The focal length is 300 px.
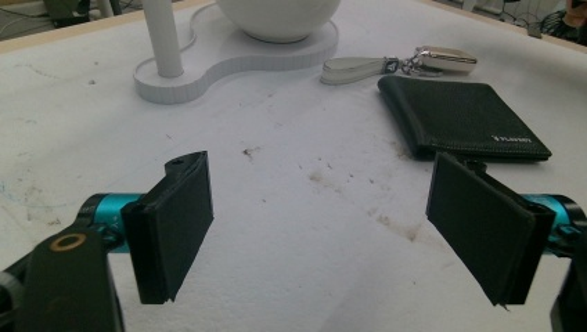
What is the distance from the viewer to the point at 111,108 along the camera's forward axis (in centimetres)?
23.2

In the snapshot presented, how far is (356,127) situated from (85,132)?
0.665 feet

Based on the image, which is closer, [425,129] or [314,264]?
[314,264]

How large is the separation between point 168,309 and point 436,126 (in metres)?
0.217

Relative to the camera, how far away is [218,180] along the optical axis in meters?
0.193

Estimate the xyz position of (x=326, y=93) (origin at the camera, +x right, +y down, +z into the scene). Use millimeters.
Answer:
(30, -68, 281)

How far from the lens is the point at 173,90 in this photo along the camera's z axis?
23.9cm

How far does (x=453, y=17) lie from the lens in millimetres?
491

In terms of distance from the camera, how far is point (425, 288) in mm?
157

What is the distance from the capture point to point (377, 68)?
0.309 metres

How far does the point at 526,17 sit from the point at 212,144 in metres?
2.768

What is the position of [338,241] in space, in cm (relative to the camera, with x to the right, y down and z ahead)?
(2.5, 4.3, 17.1)

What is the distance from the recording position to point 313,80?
29.4 centimetres

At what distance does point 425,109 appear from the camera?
248mm

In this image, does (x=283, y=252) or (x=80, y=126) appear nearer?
(x=283, y=252)

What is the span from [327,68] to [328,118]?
0.059 meters

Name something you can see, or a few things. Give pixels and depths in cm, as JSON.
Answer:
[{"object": "stand", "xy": [229, 65], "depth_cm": 28.1}, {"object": "fob", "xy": [446, 58], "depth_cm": 31.7}, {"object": "wallet", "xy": [460, 118], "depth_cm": 24.6}]

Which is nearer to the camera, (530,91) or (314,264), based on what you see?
(314,264)
